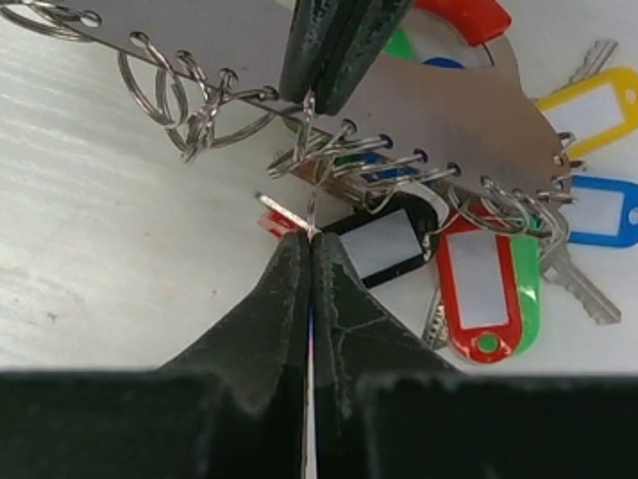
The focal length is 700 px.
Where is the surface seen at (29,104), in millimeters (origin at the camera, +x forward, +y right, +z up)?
(192, -81, 38)

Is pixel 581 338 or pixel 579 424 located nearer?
pixel 579 424

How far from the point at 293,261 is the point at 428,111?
0.07 m

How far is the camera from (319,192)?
20.7 cm

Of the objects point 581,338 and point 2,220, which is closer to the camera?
point 2,220

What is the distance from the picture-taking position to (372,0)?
4.45 inches

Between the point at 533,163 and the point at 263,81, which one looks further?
the point at 533,163

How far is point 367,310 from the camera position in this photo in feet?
0.33

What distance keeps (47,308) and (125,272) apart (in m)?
0.02

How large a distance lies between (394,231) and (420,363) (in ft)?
0.42

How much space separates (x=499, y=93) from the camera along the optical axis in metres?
0.19

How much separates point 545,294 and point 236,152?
0.11m

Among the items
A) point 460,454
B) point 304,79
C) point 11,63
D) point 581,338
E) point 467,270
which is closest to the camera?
point 460,454

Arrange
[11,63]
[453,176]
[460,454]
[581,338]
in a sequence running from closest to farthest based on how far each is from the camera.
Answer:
1. [460,454]
2. [453,176]
3. [11,63]
4. [581,338]

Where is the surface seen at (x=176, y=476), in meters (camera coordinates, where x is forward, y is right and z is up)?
(0.032, -0.006, -0.010)

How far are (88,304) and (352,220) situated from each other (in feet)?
0.26

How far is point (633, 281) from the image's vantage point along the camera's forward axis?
0.764ft

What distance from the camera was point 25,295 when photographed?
0.20 meters

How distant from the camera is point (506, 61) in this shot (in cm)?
21.4

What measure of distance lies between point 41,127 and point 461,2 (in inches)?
5.03

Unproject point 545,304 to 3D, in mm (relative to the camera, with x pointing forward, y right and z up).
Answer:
(228, 73, -21)

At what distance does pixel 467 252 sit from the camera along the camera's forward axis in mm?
210

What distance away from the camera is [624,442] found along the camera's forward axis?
3.3 cm
